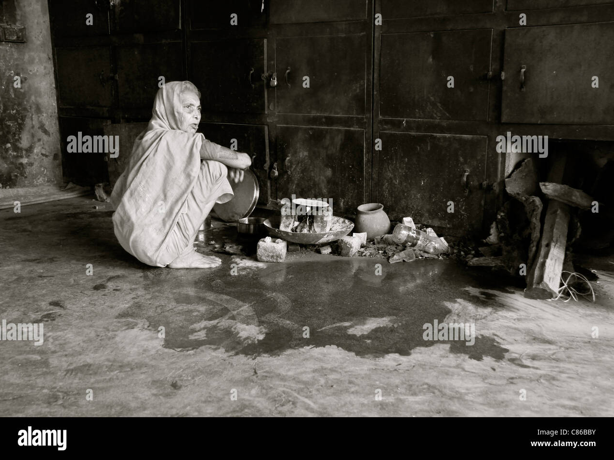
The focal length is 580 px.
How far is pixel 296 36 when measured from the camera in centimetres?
469

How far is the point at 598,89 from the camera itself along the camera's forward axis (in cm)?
360

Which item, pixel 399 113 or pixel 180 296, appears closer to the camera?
pixel 180 296

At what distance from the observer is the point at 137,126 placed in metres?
5.71

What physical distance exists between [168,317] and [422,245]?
1952mm

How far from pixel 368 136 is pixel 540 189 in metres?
1.34

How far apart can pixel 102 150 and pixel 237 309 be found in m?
3.83

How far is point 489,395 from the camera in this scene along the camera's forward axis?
2284mm

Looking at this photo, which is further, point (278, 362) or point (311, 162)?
point (311, 162)

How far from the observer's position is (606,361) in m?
2.56

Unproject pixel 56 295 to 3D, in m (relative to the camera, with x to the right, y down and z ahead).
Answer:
(-1.49, 0.39, 3.41)

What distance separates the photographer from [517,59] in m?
3.84

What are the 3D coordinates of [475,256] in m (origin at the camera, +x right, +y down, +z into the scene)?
(1.18, 0.19, 4.02)

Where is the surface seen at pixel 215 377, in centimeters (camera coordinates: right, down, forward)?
(-39, 63, 244)

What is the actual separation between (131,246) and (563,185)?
2.81 metres

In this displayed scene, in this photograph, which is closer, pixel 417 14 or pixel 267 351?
pixel 267 351

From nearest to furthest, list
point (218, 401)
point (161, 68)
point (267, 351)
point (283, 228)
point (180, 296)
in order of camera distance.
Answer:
point (218, 401)
point (267, 351)
point (180, 296)
point (283, 228)
point (161, 68)

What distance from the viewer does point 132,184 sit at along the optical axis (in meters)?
3.65

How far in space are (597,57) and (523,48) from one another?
46 centimetres

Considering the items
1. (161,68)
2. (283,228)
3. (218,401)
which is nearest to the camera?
(218,401)

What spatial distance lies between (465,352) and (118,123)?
15.3 feet

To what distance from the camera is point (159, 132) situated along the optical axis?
3.77 metres

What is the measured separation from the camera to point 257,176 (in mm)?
5187
